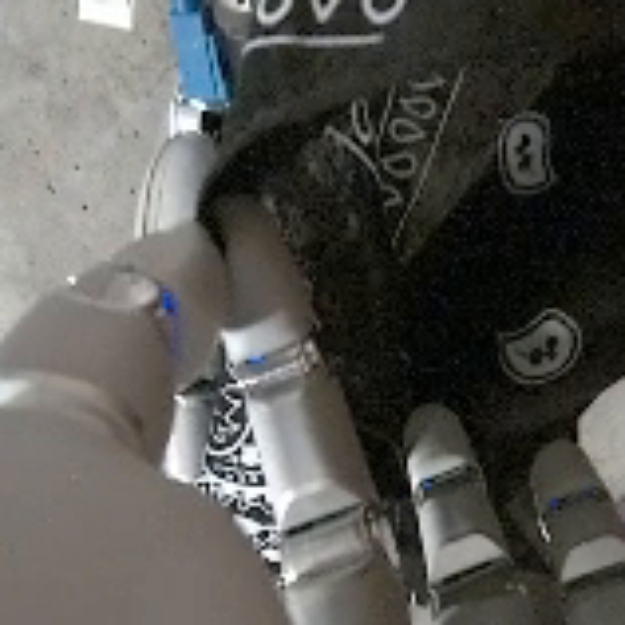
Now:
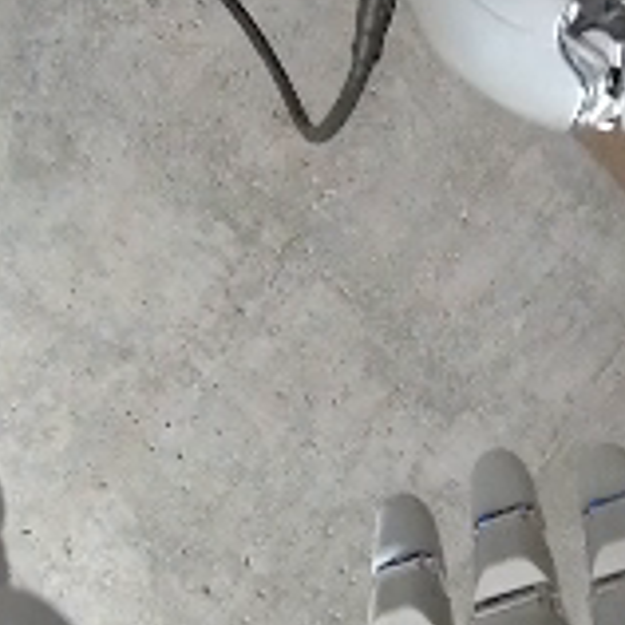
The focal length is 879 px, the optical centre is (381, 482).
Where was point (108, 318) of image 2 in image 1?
[19, 21]
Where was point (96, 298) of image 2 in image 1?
out of view
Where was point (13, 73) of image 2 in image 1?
out of view
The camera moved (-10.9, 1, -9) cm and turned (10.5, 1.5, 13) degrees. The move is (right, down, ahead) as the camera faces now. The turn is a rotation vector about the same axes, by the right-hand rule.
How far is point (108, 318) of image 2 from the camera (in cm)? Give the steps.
Match in image 1: (19, 21)
Lens distortion: small, but non-square pixels can throw off triangulation
Depth ≈ 84.2 cm
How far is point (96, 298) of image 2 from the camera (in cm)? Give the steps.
Match in image 1: out of view, so can't triangulate
Depth ≈ 83.6 cm
